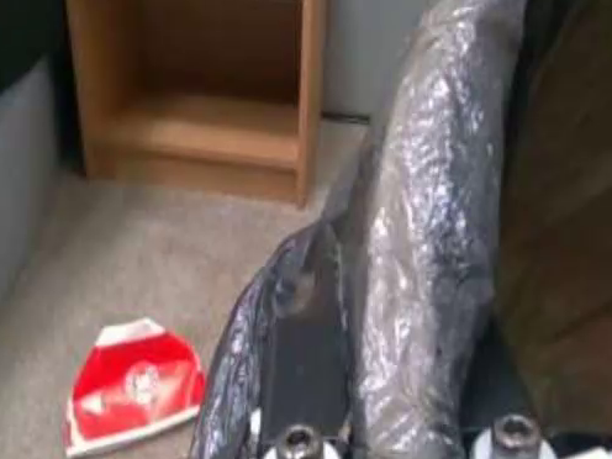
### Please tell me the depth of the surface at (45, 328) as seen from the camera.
It's about 79.5 centimetres away.

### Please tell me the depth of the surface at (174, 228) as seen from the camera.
It's about 98.5 centimetres away.

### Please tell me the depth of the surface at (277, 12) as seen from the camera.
It's about 123.0 centimetres away.

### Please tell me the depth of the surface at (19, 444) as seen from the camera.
It's about 65.3 centimetres away.

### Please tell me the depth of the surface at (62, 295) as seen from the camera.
It's about 84.5 centimetres away.

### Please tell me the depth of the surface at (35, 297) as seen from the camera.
It's about 84.0 centimetres away.

